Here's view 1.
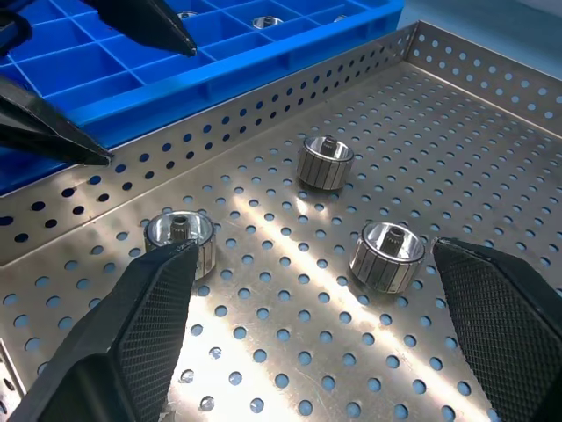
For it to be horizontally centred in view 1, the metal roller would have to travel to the left.
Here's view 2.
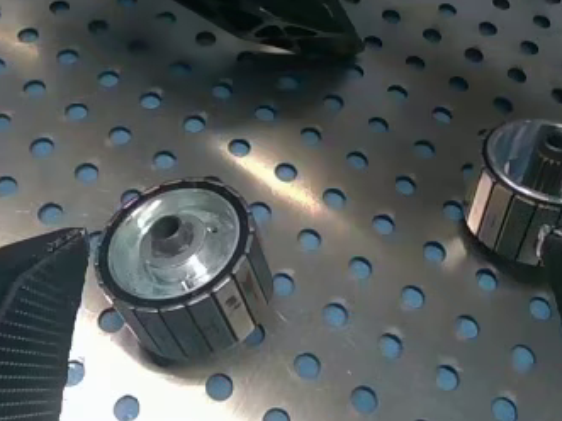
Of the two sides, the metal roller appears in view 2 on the left.
